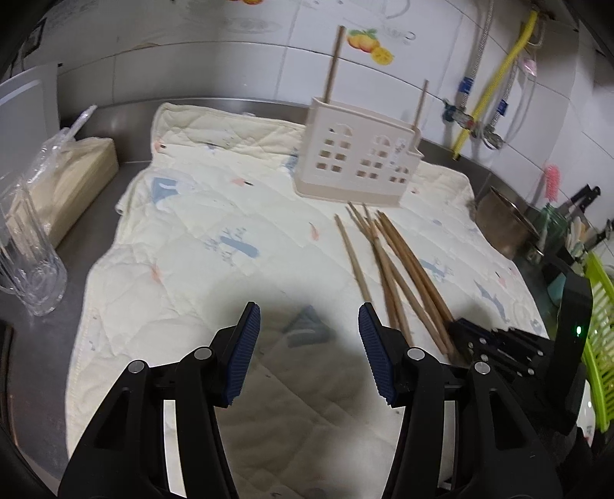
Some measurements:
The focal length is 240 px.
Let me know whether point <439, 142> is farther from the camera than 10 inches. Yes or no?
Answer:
yes
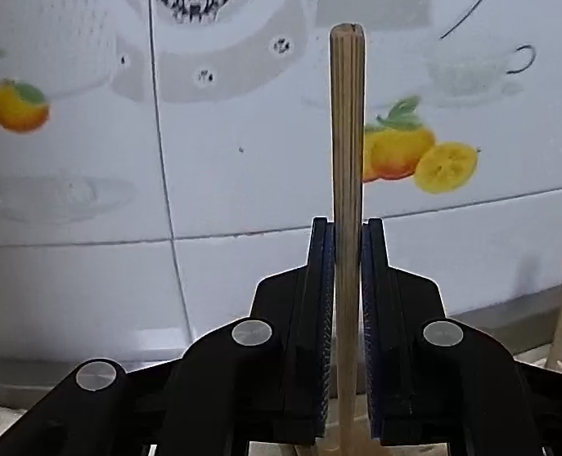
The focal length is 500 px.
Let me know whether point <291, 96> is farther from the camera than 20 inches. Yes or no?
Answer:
no
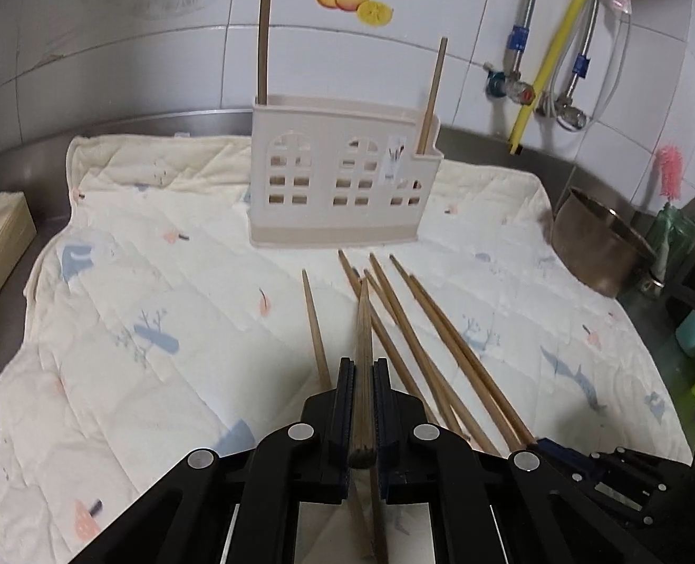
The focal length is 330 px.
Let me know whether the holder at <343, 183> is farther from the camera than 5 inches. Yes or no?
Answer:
yes
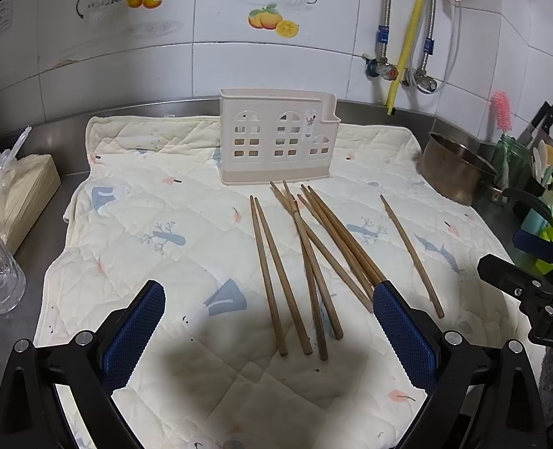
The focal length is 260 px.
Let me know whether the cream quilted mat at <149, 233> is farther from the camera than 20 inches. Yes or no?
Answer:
no
